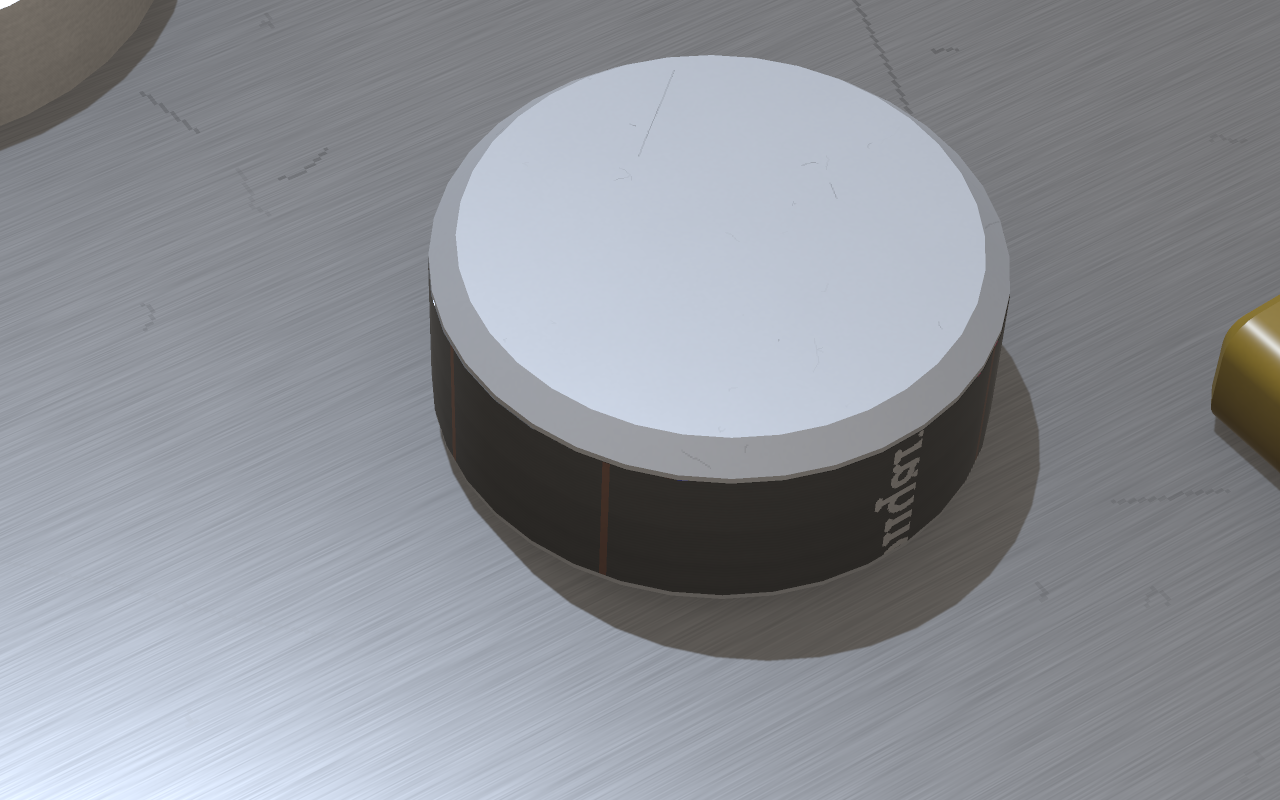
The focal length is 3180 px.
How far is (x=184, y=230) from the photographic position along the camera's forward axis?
50.7cm

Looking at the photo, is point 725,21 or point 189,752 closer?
point 189,752

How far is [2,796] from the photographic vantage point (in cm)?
43.6

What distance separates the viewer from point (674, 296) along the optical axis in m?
0.45

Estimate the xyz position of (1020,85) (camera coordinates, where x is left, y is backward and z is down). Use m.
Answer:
(-0.064, -0.535, -0.053)

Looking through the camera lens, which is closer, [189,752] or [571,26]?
[189,752]

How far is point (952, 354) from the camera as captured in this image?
0.45 metres

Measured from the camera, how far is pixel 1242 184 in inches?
20.52

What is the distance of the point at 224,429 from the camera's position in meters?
0.48

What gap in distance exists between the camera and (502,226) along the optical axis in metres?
0.46

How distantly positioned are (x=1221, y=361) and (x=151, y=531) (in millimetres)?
161

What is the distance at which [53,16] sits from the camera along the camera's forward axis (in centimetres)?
51.4

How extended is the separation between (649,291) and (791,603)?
0.165ft

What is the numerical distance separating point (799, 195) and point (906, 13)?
0.295 feet

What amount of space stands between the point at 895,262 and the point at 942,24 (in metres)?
0.10

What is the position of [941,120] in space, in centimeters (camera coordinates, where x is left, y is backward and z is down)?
(-5.0, -52.9, -4.7)

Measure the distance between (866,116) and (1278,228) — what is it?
0.08 m

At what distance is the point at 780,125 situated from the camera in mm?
477

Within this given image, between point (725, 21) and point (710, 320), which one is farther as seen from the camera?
point (725, 21)

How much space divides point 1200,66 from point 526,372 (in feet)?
0.51

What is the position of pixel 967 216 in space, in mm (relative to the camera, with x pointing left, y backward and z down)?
(-48, -465, -27)
